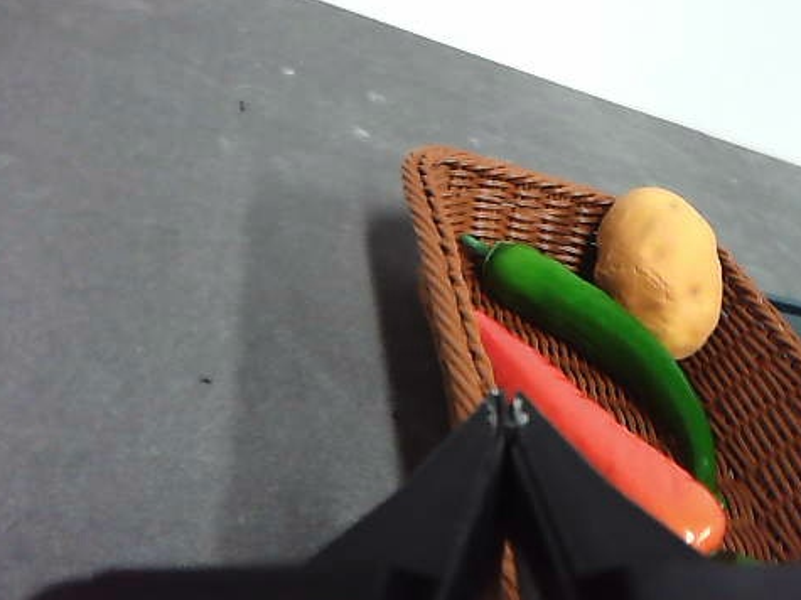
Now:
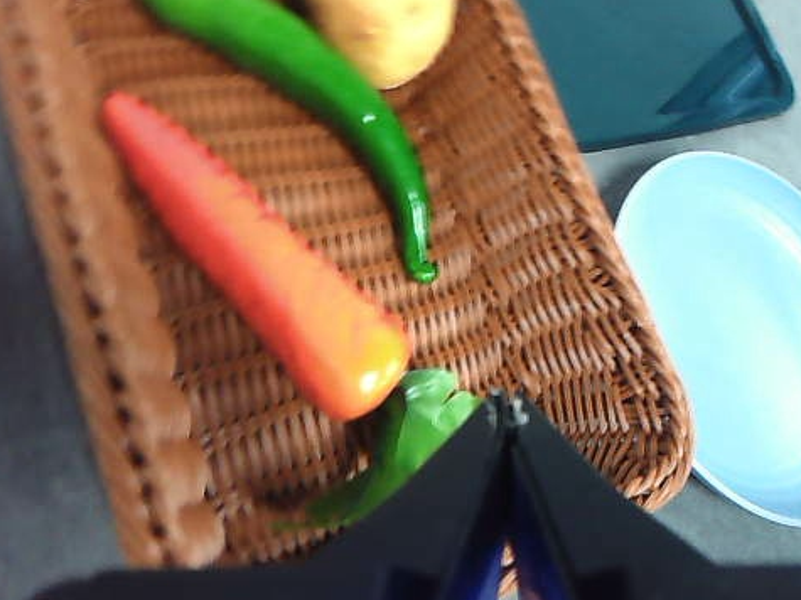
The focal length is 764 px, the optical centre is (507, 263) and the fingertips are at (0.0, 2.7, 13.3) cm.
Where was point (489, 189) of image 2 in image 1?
[768, 450]
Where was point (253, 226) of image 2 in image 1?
[578, 399]
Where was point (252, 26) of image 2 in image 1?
[574, 292]
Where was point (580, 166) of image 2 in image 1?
out of view
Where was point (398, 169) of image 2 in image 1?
[686, 404]
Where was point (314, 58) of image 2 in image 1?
[618, 318]
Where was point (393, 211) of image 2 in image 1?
[682, 445]
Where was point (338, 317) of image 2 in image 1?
[658, 470]
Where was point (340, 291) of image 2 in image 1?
[656, 455]
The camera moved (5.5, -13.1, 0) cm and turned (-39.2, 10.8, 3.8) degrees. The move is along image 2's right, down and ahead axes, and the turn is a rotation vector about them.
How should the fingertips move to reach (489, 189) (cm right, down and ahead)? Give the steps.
In image 1: (768, 450)
Lens distortion: small
With the camera's turn undone = (768, 450) rotated by (39.2, -10.8, -3.8) degrees = (618, -112)
Parallax in y = -112 − 189 = -301 px
Pixels from centre = -112 − 263 = -375 px
Depth = (focal length × move down − pixels from centre × move ahead) ÷ parallax = (764 × (-13.1) − (-375) × 0) ÷ (-301) = (-10008.4 − 0) ÷ (-301) = -10008.4 ÷ (-301) = 33.3 cm
Right of the camera = (x − centre x) × depth ÷ focal length = (489 − 507) × 33.3 ÷ 764 = -0.8 cm
Down from the camera = (y − centre y) × depth ÷ focal length = (189 − 263) × 33.3 ÷ 764 = -3.2 cm
From the fingertips = (right, down, depth) − fingertips = (-0.8, -3.2, 33.3) − (0.0, 2.7, 13.3) = (-0.8, -5.9, 20.0) cm
Between the fingers? no
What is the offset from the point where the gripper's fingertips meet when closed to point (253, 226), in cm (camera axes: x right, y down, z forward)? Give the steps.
In image 1: (578, 399)
Lens distortion: small
With the camera's turn undone = (578, 399) rotated by (39.2, -10.8, -3.8) degrees = (418, -164)
Parallax in y = -164 − 226 = -390 px
Pixels from centre = -164 − 263 = -427 px
Depth = (focal length × move down − pixels from centre × move ahead) ÷ parallax = (764 × (-13.1) − (-427) × 0) ÷ (-390) = (-10008.4 − 0) ÷ (-390) = -10008.4 ÷ (-390) = 25.7 cm
Right of the camera = (x − centre x) × depth ÷ focal length = (253 − 507) × 25.7 ÷ 764 = -8.5 cm
Down from the camera = (y − centre y) × depth ÷ focal length = (226 − 263) × 25.7 ÷ 764 = -1.2 cm
From the fingertips = (right, down, depth) − fingertips = (-8.5, -1.2, 25.7) − (0.0, 2.7, 13.3) = (-8.5, -3.9, 12.4) cm
Between the fingers? no
